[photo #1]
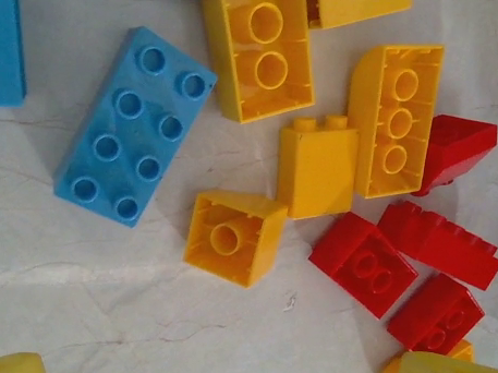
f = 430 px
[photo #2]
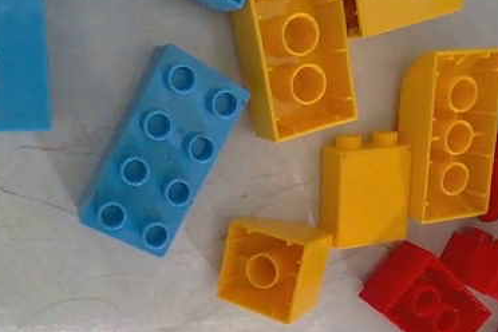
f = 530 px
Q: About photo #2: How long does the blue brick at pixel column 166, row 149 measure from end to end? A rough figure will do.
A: ~6 cm
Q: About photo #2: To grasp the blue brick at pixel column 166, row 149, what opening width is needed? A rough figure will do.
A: ~3 cm
